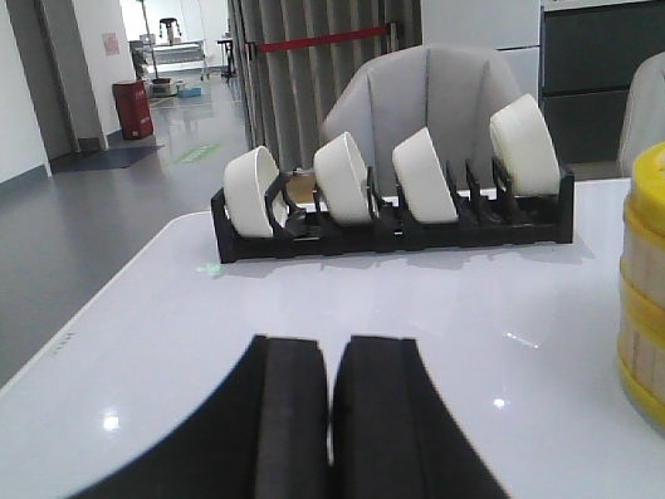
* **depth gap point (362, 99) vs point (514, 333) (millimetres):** 1045
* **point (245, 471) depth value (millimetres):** 76
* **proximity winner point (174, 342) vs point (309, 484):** point (309, 484)
